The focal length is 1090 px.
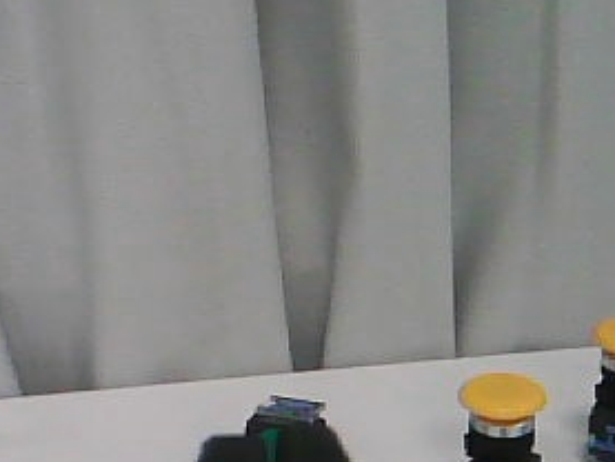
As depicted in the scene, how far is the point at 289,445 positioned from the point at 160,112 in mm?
512

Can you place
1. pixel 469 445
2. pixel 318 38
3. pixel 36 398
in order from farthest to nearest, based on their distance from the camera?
1. pixel 36 398
2. pixel 318 38
3. pixel 469 445

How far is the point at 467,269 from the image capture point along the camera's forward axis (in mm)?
689

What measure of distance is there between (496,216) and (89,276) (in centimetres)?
25.0

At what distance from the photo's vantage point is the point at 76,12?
59.1cm

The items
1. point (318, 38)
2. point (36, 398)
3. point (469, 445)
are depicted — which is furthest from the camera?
point (36, 398)

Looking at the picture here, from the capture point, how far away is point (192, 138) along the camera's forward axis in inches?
24.35

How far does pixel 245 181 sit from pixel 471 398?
0.215m

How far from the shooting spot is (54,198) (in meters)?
0.639

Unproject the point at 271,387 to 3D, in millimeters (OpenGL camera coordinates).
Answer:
(-22, -96, -664)

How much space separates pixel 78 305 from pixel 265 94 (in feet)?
0.568

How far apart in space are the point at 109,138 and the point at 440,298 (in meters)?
0.226

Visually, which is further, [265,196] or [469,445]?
[265,196]

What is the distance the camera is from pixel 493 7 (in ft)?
2.045

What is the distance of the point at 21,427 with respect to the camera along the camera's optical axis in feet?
2.073

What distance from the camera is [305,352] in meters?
0.696

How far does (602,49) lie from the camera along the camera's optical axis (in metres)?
0.621

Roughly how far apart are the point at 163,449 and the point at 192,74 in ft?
0.683

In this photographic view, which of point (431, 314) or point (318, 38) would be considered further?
point (431, 314)

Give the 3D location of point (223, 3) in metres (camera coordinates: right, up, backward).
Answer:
(-0.046, 0.123, -0.590)

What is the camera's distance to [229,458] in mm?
111

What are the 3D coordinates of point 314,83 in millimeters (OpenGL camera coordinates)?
(4, 85, -629)

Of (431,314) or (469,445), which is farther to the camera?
(431,314)
